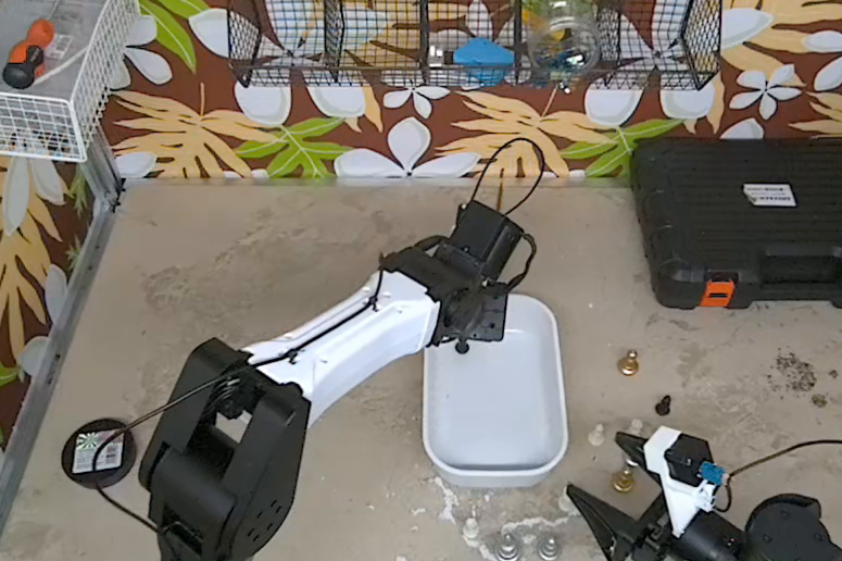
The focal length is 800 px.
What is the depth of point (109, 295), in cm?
112.1
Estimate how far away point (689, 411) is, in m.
0.988
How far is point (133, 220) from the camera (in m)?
1.205
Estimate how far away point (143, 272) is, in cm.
112.9
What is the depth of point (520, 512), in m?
0.910
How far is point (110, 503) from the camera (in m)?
0.527
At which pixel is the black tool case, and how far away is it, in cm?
(753, 222), 110.7 cm
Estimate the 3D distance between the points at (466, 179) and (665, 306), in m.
0.379
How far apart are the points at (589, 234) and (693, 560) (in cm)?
57.4
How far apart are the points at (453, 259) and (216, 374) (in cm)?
28.4
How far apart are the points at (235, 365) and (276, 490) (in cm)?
8.8
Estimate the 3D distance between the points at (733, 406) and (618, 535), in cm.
37.1
